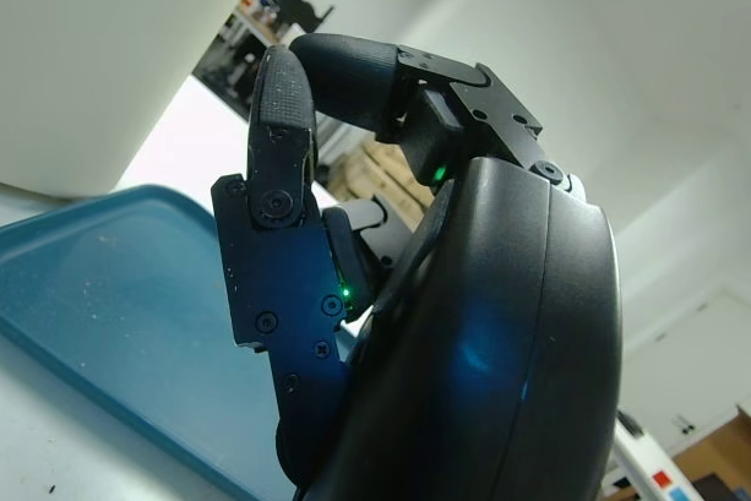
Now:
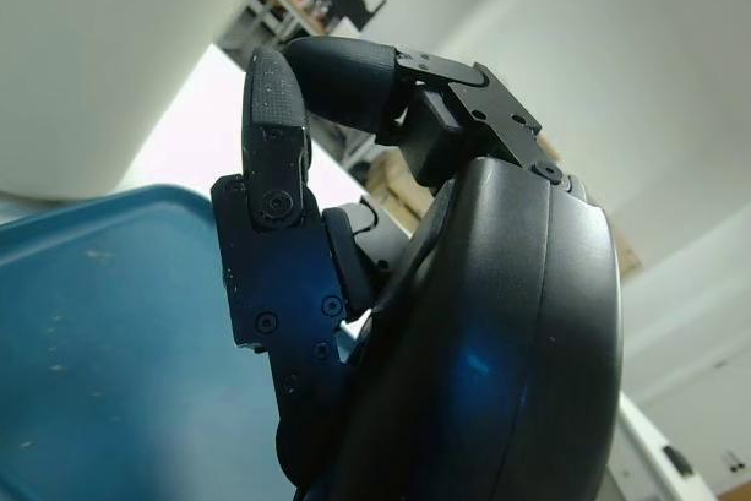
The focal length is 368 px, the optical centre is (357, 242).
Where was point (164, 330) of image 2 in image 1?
[165, 297]
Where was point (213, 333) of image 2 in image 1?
[204, 301]
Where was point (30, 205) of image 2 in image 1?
[47, 202]
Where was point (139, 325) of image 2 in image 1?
[145, 293]
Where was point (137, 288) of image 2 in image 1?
[140, 266]
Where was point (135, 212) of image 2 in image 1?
[129, 207]
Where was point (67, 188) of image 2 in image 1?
[78, 187]
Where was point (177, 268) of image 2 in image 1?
[169, 251]
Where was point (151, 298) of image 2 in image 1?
[152, 273]
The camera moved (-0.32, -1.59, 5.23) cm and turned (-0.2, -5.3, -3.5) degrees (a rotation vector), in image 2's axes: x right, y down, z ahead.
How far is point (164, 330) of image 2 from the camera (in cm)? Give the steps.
Match in image 1: (165, 297)
Lens distortion: small
With the camera's turn undone = (165, 297) rotated by (0.2, 5.3, 3.5) degrees = (204, 283)
Shift in y = 283 - 330 = -47 px
Pixels from centre = 283 - 242 = 41 px
Depth = (focal length × move down - pixels from centre × move ahead) / shift = (368 × (-1.59) - 41 × 5.23) / (-47) = (-585.12 - 214.43) / (-47) = -799.55 / (-47) = 17.0 cm
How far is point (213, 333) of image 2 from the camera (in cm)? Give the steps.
Match in image 1: (204, 301)
Lens distortion: small
With the camera's turn undone = (204, 301) rotated by (0.2, 5.3, 3.5) degrees = (239, 290)
Shift in y = 290 - 333 = -43 px
Pixels from centre = 290 - 242 = 48 px
Depth = (focal length × move down - pixels from centre × move ahead) / shift = (368 × (-1.59) - 48 × 5.23) / (-43) = (-585.12 - 251.04) / (-43) = -836.16 / (-43) = 19.4 cm
